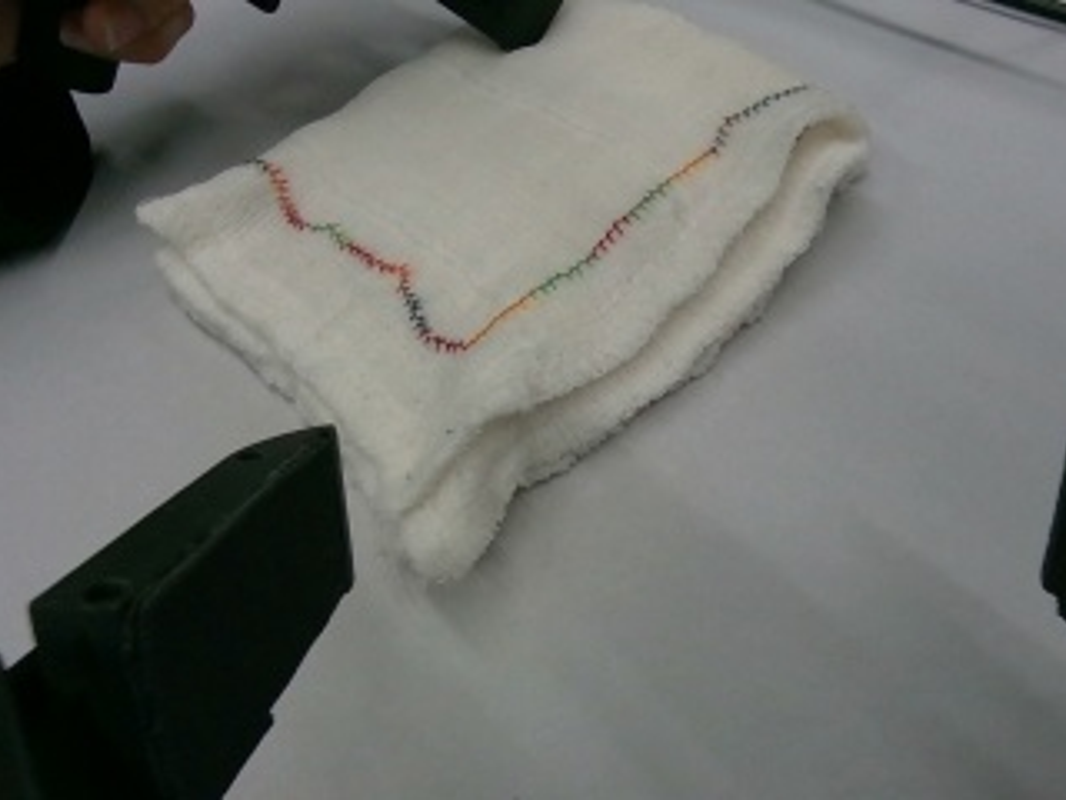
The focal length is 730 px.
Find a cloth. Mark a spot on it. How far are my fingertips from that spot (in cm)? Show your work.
Where the fingertips would meet: pixel (685, 441), depth ≈ 11.2 cm
Cloth: pixel (498, 248), depth ≈ 16.5 cm
Forward = object depth − fingertip depth = 16.5 − 11.2 = 5.3 cm
Right of the fingertips ≈ -3.8 cm
Down from the fingertips ≈ -4.1 cm
Straight-line distance = √(forward² + right² + down²) = √(5.3² + (-3.8)² + (-4.1)²) = 7.7 cm
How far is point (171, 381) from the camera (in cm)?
18.3
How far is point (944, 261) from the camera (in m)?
0.162
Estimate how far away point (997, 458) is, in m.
0.135
